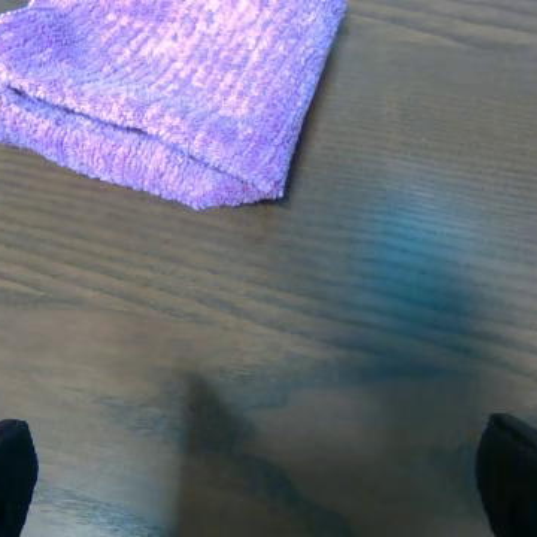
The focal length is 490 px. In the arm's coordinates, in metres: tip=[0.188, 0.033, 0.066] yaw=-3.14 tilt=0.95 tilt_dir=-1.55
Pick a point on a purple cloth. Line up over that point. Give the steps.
Purple cloth: at (151, 90)
Where the gripper would land: (249, 478)
Offset right in the picture: about -0.044 m
Offset up in the picture: about 0.156 m
Picture right, in the arm's axes = (cos(yaw), sin(yaw)) = (cos(-3.14), sin(-3.14)) = (-1.000, -0.002)
Picture up, in the arm's axes = (-sin(yaw), cos(yaw)) = (0.002, -1.000)
Move = offset right * picture right + offset up * picture up = -0.044 * (-1.000, -0.002) + 0.156 * (0.002, -1.000) = (0.044, -0.156) m
New position = tip + move = (0.188, 0.033) + (0.044, -0.156) = (0.232, -0.123) m
Distance to move = sqrt(0.044^2 + (-0.156)^2) = 0.162 m
Lined up already (within 0.02 m)? 0.162 >= 0.02, so no
